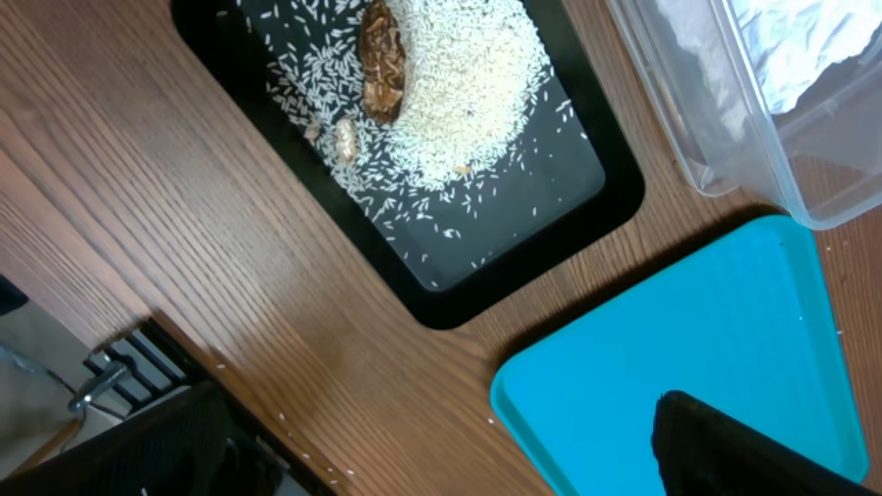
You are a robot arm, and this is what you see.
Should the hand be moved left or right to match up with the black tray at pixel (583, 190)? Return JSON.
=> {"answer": "right"}
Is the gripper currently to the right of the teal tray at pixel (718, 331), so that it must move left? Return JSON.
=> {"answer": false}
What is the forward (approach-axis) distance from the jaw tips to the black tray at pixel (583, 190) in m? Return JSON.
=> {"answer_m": 0.253}
